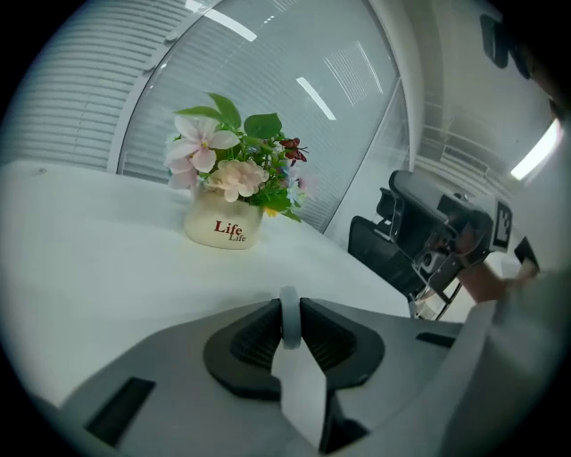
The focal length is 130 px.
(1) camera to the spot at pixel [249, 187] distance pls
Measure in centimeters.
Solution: 15.3
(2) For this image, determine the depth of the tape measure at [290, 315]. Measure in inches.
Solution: 3.8
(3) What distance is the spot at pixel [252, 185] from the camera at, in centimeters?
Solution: 15.7
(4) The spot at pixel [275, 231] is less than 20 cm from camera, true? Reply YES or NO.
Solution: NO
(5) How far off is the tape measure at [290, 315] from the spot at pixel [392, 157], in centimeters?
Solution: 172.6
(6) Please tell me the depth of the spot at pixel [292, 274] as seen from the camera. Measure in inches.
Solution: 8.7
